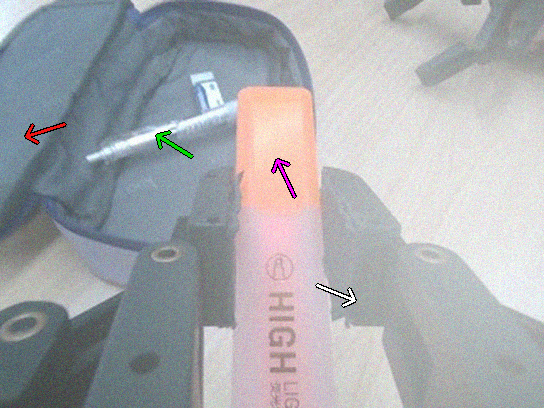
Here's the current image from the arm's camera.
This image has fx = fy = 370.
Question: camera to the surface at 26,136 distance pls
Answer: 8.1 inches

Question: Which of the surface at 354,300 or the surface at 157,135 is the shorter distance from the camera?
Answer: the surface at 354,300

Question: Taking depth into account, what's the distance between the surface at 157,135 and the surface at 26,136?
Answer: 2.9 inches

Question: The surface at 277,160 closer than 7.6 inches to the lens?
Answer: yes

